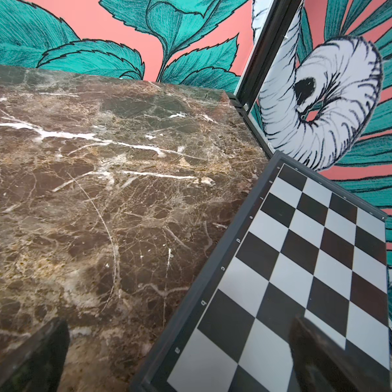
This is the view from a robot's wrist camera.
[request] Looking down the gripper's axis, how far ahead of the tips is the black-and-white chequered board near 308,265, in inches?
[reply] 2.7 inches in the pointing direction.
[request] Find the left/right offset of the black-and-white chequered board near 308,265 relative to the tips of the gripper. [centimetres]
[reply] It's 10.0 centimetres right.
